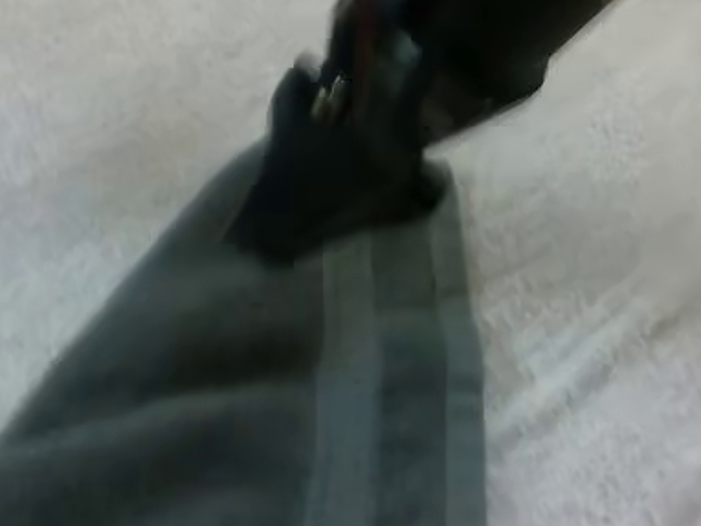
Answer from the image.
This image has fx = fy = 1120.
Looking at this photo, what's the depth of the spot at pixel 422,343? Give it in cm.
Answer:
47.5 cm
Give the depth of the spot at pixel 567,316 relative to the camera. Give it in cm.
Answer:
50.0 cm
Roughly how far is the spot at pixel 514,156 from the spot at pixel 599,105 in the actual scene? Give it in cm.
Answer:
7.0 cm
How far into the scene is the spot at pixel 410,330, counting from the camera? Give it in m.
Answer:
0.478 m
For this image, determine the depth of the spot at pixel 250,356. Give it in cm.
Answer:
45.2 cm
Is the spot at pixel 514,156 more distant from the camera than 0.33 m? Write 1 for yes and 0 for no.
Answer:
1
